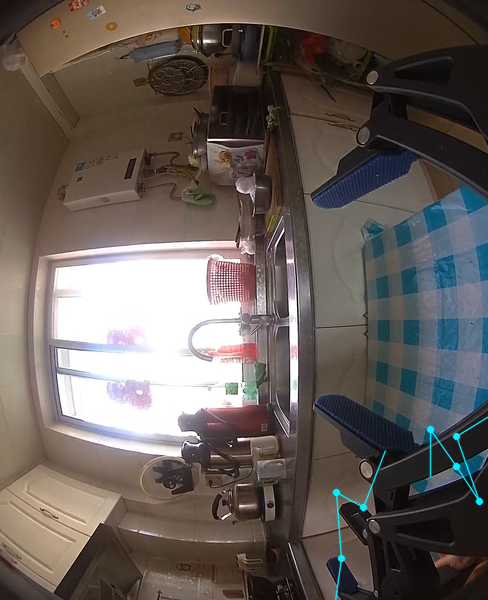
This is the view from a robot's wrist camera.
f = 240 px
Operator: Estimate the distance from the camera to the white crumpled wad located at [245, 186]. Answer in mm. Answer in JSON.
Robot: {"value_mm": 792}
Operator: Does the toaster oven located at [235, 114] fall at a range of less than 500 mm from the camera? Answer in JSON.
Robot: {"value": false}
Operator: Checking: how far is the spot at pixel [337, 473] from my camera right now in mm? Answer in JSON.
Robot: {"value_mm": 562}
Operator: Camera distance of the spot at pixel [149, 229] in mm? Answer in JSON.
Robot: {"value_mm": 1165}
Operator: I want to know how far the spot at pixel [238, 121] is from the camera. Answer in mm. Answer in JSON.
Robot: {"value_mm": 853}
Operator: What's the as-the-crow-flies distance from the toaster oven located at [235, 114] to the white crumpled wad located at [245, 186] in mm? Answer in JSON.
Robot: {"value_mm": 469}
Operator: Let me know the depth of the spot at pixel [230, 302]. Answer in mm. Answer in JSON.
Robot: {"value_mm": 1139}
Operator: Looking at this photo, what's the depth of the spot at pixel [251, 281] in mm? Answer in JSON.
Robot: {"value_mm": 1119}
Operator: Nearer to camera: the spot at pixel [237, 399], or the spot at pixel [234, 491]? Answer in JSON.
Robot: {"value": "spot at pixel [234, 491]"}
